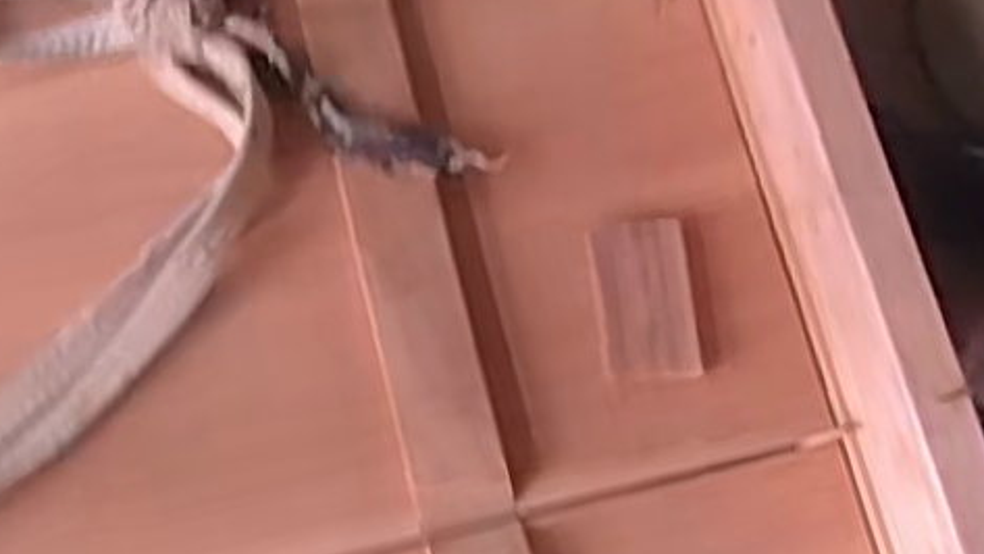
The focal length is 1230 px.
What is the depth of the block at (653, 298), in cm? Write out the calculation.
Opposite edges: (633, 218), (657, 380)
Real span: about 12.8 cm
Span in the image = sqrt((657 - 633)^2 + (380 - 218)^2) = 164 px
Depth = focal length * real span / span in the image = 1230 * 12.8 / 164 = 96.0 cm
